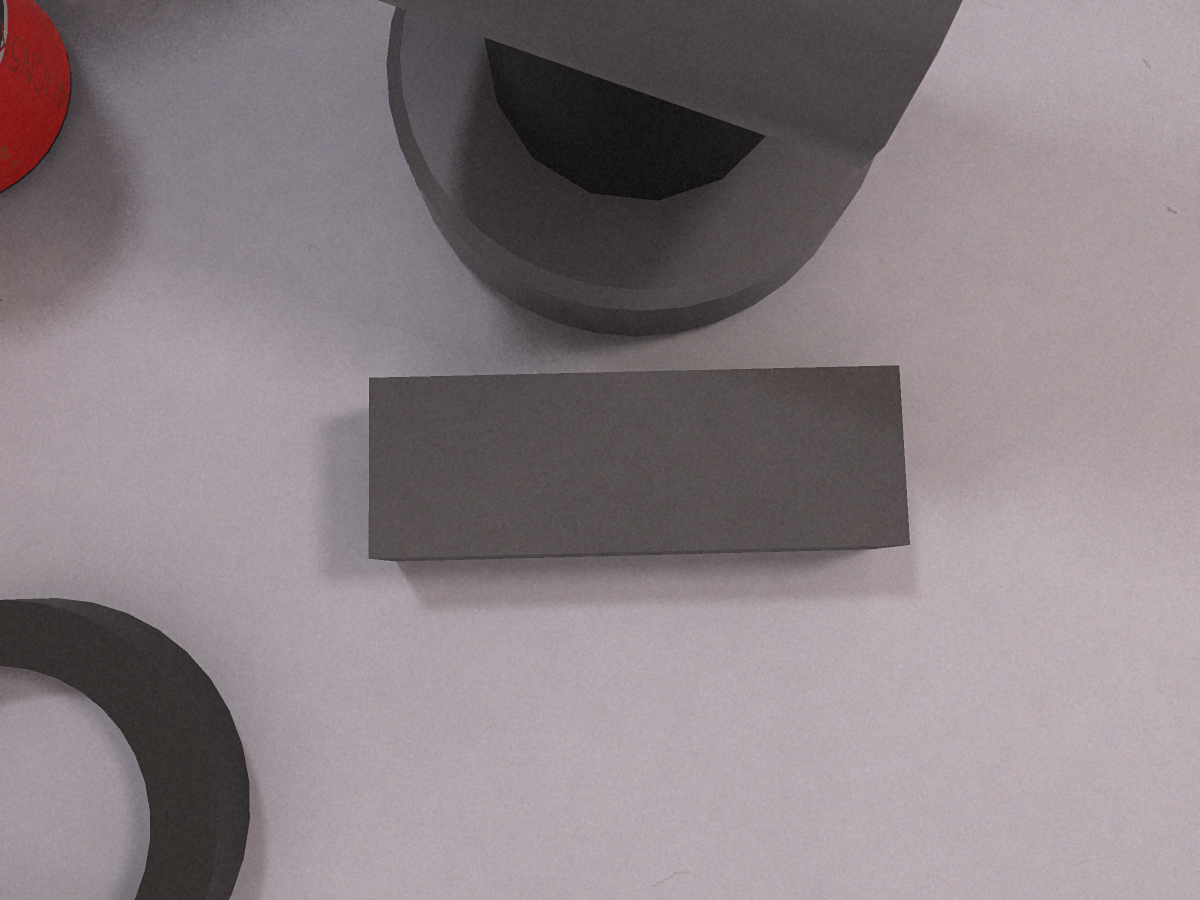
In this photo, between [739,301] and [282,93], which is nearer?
[739,301]

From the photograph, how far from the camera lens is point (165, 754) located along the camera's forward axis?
0.250m

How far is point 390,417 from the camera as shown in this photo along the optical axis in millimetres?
249

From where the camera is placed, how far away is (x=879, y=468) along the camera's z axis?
0.249m

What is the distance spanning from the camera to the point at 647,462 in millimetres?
249

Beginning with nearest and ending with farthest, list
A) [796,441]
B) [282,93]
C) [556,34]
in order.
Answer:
[556,34] → [796,441] → [282,93]

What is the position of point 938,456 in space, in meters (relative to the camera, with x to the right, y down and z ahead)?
(0.089, 0.002, 0.284)

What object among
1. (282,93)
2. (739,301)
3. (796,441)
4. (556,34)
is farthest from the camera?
(282,93)

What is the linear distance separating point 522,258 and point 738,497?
0.246 ft

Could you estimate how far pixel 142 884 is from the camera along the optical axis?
246 mm

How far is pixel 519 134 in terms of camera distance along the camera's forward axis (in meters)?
0.255

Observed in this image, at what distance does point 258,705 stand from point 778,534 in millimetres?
138

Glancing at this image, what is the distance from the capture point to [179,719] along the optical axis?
0.251 metres

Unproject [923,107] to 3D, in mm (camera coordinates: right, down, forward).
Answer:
(88, -94, 296)

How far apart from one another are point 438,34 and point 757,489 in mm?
133

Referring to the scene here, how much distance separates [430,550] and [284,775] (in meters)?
0.077

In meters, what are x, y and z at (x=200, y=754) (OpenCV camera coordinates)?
(-0.092, 0.070, 0.250)

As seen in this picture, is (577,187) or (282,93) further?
(282,93)

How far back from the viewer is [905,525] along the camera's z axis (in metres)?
0.247

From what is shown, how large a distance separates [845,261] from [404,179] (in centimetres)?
12.1

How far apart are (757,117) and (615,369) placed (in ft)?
0.400

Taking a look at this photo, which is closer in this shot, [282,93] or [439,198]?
[439,198]

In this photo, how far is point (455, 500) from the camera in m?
0.247
